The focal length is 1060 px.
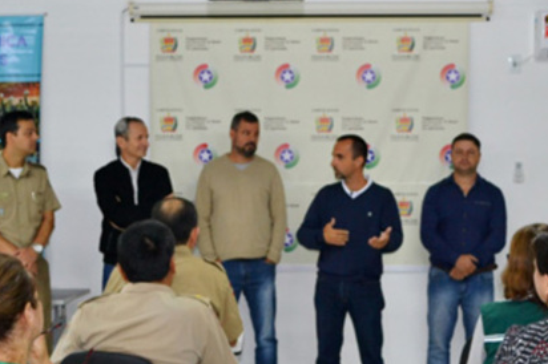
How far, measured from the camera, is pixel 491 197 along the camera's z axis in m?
6.51

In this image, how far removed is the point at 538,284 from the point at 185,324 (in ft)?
3.79

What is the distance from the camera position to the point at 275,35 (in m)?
7.03

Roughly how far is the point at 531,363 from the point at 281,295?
4.55 meters

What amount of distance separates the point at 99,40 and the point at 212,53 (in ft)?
2.52

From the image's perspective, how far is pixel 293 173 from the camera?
7044mm

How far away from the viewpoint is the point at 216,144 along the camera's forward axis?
7.05 meters

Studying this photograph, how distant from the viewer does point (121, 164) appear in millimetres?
6361

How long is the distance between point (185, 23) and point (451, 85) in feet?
5.88

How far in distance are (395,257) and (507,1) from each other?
1830 mm

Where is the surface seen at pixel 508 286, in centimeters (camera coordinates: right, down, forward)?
(87, 39, 391)

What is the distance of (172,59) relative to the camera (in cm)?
706

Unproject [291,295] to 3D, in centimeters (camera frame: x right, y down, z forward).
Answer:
(12, 76, 702)

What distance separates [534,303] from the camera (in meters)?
3.74

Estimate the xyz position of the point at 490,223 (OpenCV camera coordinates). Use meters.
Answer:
(1.32, 0.26, 6.48)

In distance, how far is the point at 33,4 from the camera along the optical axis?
7.16 meters

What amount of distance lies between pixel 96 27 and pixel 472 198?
2729 mm

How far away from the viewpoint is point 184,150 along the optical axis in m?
7.05
